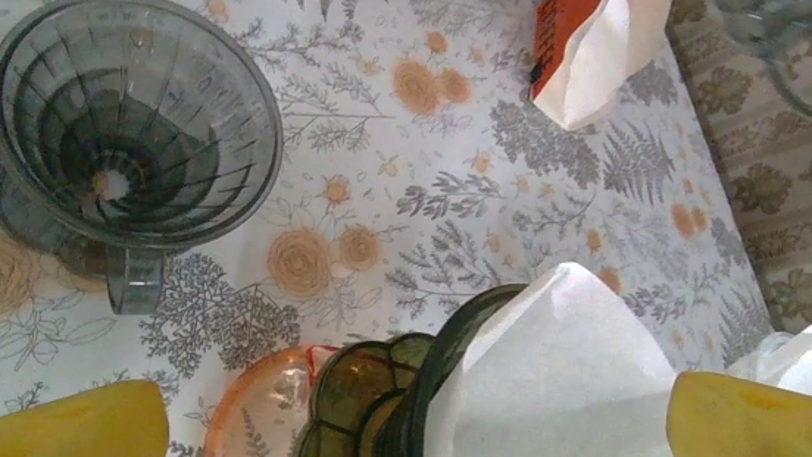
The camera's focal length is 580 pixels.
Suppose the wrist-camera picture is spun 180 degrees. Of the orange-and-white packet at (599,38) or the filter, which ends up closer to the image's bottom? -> the orange-and-white packet
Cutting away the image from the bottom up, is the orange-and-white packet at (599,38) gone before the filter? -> no
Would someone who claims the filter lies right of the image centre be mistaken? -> no
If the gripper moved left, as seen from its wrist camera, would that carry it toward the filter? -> no
